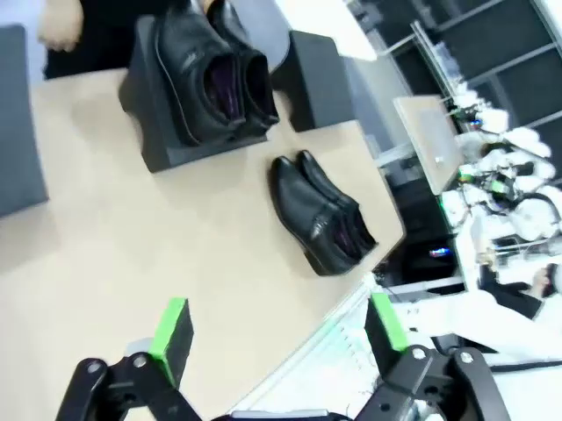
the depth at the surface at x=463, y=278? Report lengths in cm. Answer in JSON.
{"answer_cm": 167.3}

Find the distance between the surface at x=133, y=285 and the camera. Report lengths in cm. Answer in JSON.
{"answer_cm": 40.7}

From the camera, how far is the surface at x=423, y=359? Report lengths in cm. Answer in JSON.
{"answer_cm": 8.7}

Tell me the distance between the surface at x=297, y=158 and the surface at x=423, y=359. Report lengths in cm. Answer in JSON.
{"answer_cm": 62.6}

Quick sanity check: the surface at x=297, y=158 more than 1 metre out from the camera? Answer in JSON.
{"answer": false}

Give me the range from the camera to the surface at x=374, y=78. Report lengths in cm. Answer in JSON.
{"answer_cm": 360.8}

